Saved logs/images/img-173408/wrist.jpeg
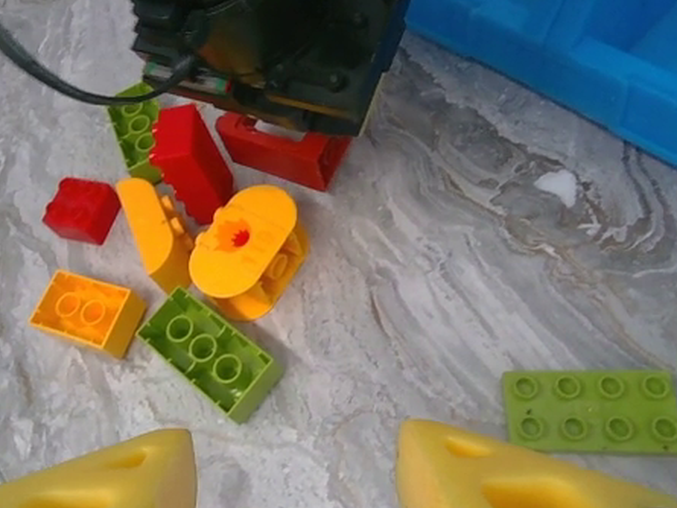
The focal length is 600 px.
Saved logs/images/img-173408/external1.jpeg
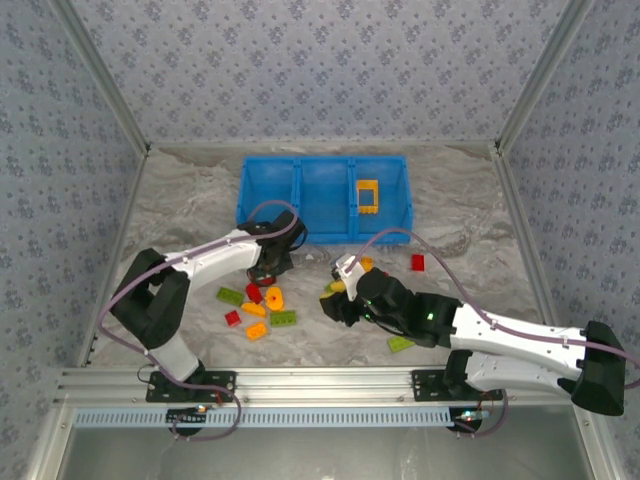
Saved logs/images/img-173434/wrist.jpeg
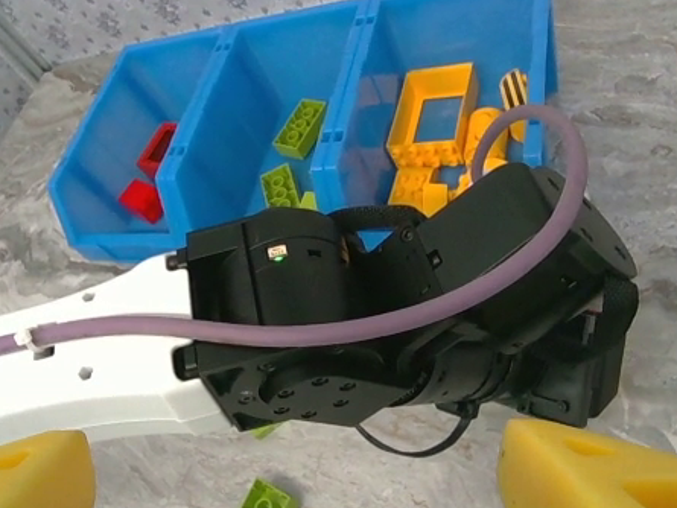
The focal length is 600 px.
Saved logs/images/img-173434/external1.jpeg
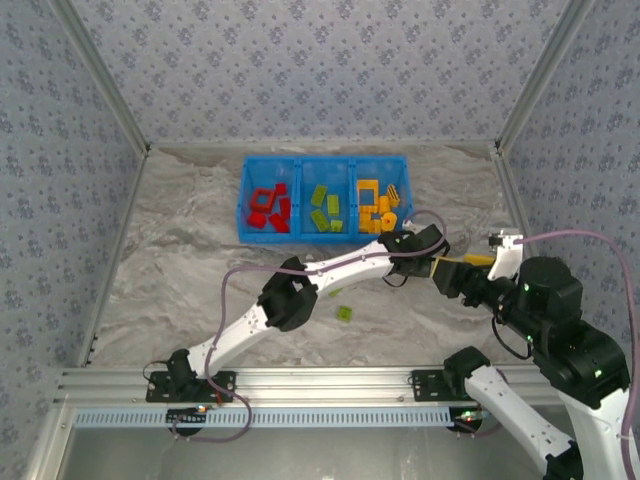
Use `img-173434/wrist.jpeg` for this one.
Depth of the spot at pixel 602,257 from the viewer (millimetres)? 221
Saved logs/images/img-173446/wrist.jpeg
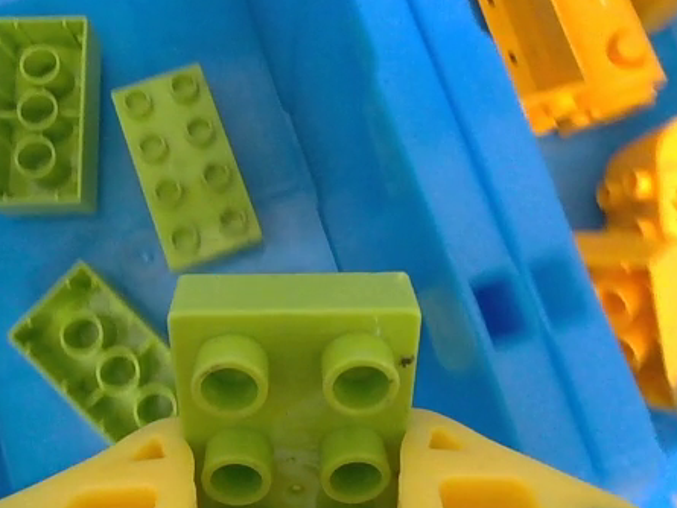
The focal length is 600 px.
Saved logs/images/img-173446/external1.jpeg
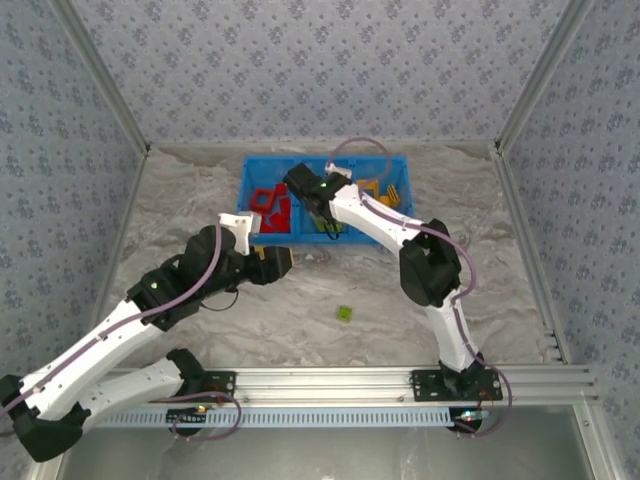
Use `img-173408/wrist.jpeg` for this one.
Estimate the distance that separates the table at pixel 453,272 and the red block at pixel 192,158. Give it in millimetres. 136
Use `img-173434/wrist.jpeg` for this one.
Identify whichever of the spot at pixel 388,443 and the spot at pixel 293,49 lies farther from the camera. spot at pixel 293,49
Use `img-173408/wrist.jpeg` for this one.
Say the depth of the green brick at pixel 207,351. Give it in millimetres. 280
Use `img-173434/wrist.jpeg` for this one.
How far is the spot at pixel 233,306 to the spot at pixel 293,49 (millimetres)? 435
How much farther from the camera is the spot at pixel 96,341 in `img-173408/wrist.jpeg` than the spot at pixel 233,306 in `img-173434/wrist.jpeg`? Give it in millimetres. 67
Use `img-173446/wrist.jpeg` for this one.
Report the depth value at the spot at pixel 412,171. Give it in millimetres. 103
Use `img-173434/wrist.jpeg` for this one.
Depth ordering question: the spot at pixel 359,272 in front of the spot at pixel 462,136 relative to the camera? Yes.
